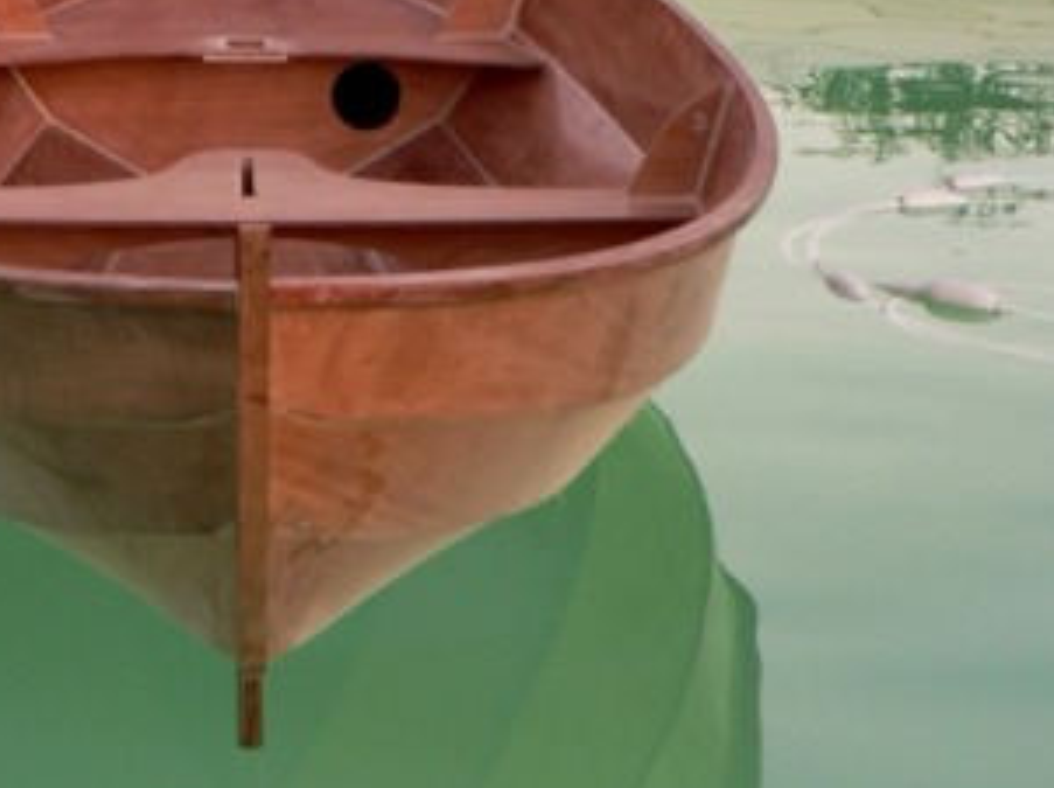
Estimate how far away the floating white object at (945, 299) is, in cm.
618.8
